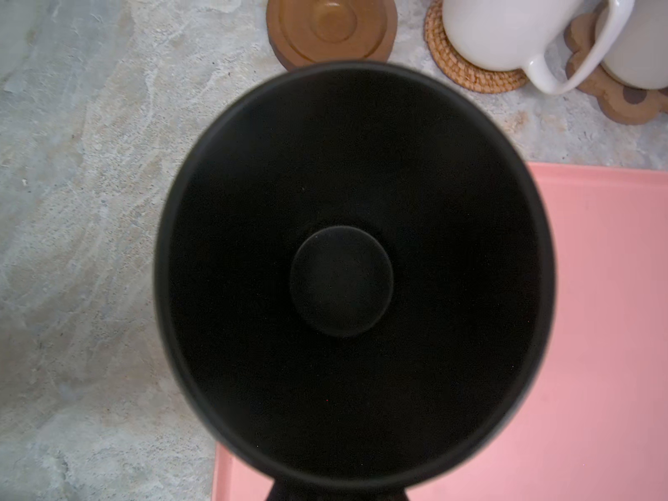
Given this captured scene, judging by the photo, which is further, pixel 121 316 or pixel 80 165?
pixel 80 165

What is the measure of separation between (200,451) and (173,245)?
0.179 meters

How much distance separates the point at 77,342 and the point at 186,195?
0.202m

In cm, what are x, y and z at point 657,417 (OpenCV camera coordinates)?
(23.4, 11.2, 20.1)

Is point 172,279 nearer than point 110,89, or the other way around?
point 172,279

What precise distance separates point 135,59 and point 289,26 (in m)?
0.129

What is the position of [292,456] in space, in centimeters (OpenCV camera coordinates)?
(-0.9, 4.4, 6.2)

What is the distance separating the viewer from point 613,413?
0.200 m

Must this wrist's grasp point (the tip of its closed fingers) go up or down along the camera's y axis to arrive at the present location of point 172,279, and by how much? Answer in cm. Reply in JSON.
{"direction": "up", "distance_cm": 4.9}

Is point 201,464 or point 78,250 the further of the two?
point 78,250

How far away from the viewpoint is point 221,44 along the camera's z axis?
0.247 meters

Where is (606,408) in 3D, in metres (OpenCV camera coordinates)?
(0.197, 0.106, 0.200)

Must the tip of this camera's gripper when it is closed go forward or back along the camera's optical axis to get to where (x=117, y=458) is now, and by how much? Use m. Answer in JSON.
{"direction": "forward", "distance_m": 0.087}

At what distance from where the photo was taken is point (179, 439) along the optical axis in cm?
18.2

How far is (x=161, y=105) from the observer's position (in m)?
0.232

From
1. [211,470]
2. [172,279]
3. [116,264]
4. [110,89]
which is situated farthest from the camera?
[110,89]

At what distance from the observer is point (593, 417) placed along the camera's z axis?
0.198 metres

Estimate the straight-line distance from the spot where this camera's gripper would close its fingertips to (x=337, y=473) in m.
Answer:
0.031

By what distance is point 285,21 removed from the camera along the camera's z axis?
0.795ft

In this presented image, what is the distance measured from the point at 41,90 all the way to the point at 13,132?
0.124 feet

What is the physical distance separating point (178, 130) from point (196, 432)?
0.695 feet

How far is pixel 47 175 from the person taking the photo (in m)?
0.215

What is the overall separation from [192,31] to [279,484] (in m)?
0.311

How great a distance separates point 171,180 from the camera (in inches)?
8.65

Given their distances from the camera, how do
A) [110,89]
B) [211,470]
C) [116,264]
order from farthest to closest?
[110,89] → [116,264] → [211,470]

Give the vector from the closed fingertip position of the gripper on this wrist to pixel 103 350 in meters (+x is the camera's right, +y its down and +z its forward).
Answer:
(-0.159, 0.010, 0.100)

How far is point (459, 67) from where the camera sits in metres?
0.251
